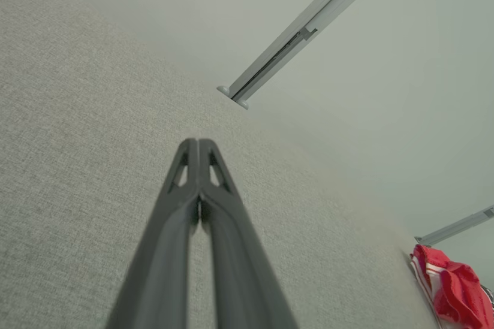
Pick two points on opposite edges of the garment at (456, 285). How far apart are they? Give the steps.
Physical span ≈ 8.9 cm
Endpoints: (428, 300), (477, 276)
Span in the image = sqrt((477 - 428)^2 + (300 - 276)^2) = 55 px
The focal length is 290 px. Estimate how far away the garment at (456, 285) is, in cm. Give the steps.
Depth = focal length * physical span / span in the image = 290 * 8.9 / 55 = 46.9 cm
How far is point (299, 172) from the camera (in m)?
0.46
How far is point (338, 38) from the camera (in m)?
0.73
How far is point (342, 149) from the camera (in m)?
0.94
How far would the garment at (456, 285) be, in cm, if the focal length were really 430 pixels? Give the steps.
Depth = focal length * physical span / span in the image = 430 * 8.9 / 55 = 69.6 cm
